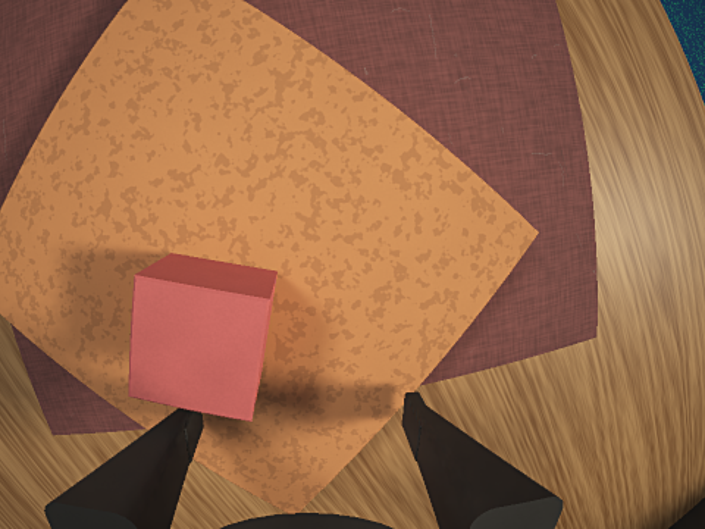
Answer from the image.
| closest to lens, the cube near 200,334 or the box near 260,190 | the cube |
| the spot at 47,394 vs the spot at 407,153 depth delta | 3 centimeters |
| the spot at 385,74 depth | 18 centimeters |
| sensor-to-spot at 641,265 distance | 22 centimeters |
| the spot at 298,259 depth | 16 centimeters |
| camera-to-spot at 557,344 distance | 22 centimeters |
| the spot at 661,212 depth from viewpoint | 21 centimeters |
